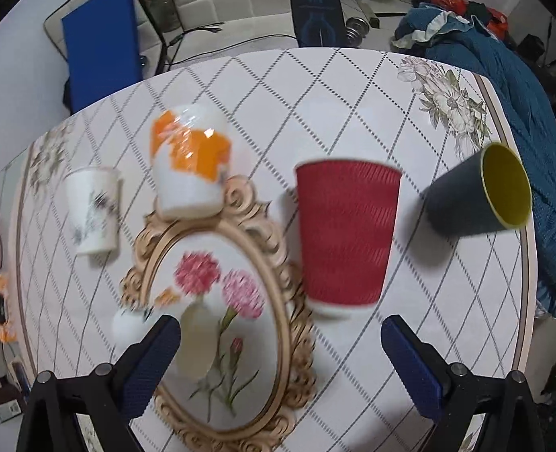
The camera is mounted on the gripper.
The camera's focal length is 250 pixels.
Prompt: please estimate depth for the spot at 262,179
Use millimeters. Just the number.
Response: 249

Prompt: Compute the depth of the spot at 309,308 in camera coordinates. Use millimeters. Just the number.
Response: 226

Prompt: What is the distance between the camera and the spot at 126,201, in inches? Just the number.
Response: 10.1

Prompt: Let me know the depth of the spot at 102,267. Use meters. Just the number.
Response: 0.248

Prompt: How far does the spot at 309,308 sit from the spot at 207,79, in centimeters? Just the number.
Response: 30.2

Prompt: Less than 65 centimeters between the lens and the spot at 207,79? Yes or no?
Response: yes

